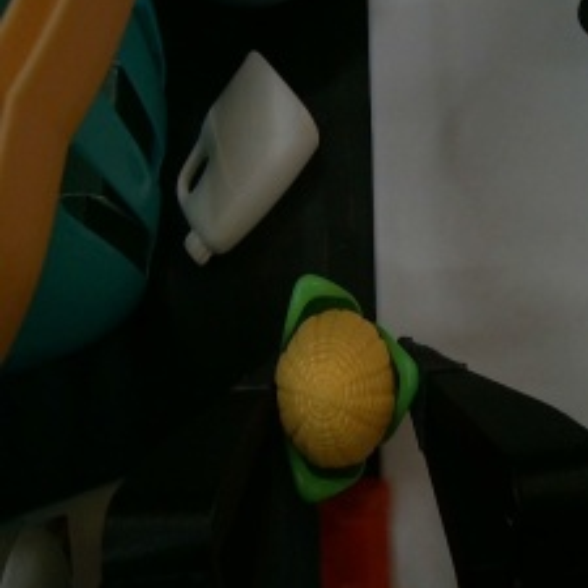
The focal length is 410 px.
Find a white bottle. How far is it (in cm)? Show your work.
Pixel: (257, 137)
Opposite edges: (199, 138), (280, 195)
Apparent span = √((280 − 199)² + (195 − 138)²) = 99 px
True span ≈ 4.0 cm
Depth = focal length × true span / apparent span = 410 × 4.0 / 99 = 16.6 cm
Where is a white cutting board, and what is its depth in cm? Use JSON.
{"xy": [521, 158], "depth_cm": 18.2}
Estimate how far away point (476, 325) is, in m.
0.177
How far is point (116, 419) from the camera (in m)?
0.184
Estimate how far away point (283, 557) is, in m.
0.170
